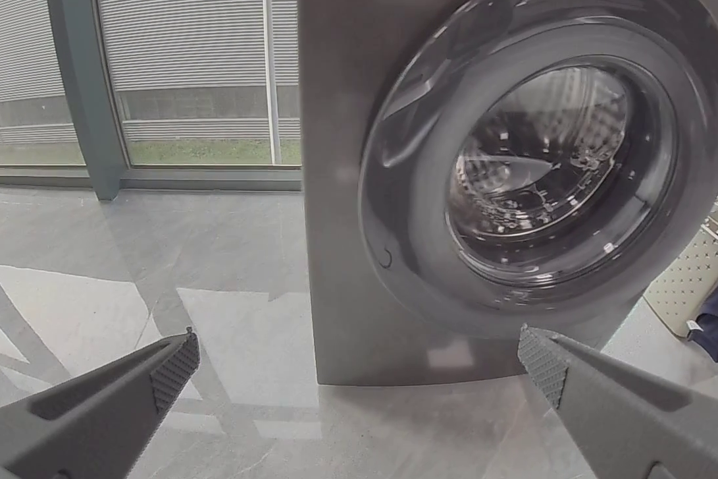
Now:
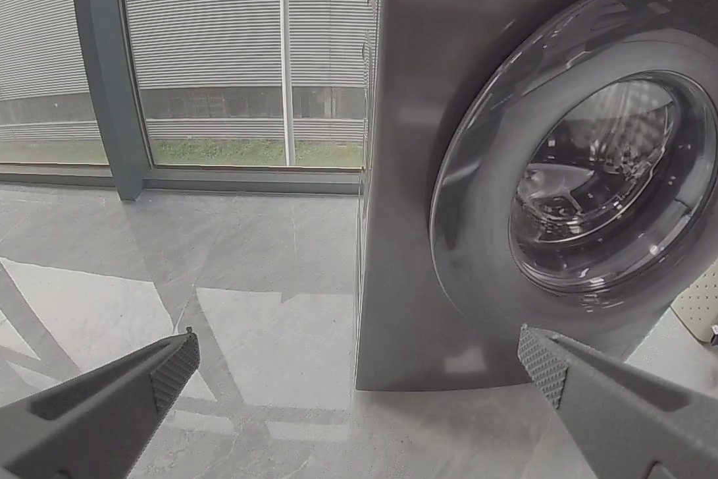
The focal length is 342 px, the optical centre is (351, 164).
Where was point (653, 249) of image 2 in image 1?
[612, 242]
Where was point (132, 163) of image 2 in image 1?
[108, 164]
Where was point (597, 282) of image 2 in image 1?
[552, 277]
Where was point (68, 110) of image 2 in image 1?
[56, 112]
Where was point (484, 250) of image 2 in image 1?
[422, 241]
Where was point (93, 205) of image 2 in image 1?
[71, 205]
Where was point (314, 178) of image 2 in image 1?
[288, 176]
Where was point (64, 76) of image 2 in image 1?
[50, 77]
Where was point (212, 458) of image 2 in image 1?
[176, 449]
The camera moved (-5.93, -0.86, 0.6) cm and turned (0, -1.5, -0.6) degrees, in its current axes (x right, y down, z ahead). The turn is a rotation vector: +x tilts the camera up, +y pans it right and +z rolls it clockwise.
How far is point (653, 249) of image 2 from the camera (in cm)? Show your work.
Match in image 1: (612, 242)
Lens distortion: too large to triangulate
Estimated depth ~ 38.3 cm
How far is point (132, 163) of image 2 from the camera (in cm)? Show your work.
Match in image 1: (108, 164)
Lens distortion: too large to triangulate
Estimated depth ~ 108.1 cm
